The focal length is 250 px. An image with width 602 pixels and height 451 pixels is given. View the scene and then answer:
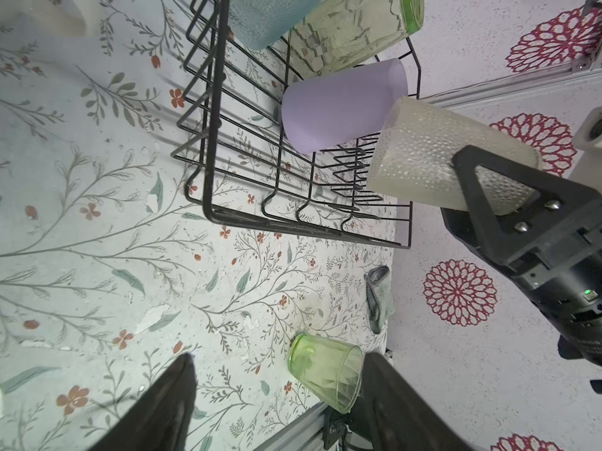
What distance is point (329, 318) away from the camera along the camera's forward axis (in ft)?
1.613

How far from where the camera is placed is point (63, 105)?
16.7cm

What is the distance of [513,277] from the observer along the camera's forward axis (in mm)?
199

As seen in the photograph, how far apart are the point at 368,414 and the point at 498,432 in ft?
2.786

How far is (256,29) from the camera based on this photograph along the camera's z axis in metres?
0.247

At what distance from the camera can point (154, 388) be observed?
0.222 feet

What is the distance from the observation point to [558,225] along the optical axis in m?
0.177

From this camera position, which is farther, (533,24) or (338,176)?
(533,24)

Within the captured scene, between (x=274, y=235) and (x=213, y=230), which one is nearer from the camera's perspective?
(x=213, y=230)

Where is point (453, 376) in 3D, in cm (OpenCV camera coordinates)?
(41.8, 39.1, 73.4)

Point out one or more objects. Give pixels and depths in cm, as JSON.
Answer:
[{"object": "pale yellow-green tumbler", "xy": [423, 152], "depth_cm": 20.3}]

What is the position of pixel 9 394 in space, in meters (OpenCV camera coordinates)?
(-0.192, 0.105, 0.152)

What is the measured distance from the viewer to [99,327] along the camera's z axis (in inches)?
7.51

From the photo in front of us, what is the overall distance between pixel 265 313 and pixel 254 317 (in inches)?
0.80

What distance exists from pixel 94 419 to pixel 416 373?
2.714 ft

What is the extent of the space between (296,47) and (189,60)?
15.6 centimetres

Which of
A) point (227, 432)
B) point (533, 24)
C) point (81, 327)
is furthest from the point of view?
point (533, 24)

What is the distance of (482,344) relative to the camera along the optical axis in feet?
2.324
